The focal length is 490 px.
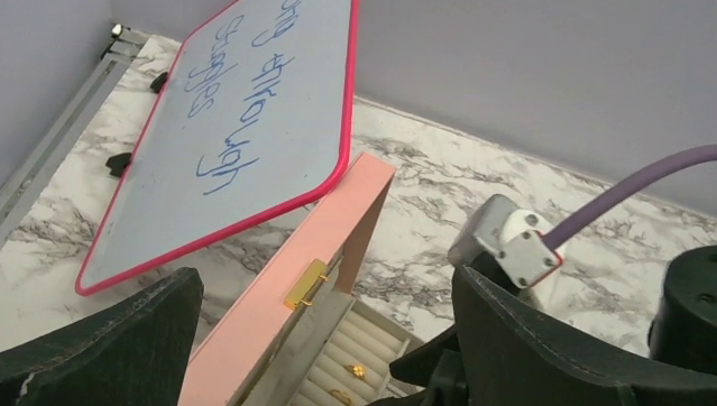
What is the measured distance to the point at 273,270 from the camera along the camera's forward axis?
10.16 inches

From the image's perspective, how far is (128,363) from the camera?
97 mm

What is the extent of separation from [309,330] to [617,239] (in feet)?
1.863

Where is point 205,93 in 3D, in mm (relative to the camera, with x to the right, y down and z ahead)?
(-162, -116, 515)

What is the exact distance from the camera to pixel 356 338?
0.444m

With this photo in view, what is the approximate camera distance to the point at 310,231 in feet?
0.919

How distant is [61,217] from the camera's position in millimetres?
495

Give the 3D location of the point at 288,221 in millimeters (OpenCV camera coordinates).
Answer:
(-84, 22, 583)

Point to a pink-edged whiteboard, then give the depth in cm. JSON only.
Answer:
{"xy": [240, 110], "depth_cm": 44.0}

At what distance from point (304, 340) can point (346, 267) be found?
0.244ft

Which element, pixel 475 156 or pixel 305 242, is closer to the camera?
pixel 305 242

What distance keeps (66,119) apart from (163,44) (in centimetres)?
18.1

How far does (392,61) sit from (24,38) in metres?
0.450

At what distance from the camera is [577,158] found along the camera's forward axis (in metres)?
0.803

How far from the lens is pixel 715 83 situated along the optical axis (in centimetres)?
67.2

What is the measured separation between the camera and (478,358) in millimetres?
122

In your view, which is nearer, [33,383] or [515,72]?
[33,383]

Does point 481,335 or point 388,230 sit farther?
point 388,230
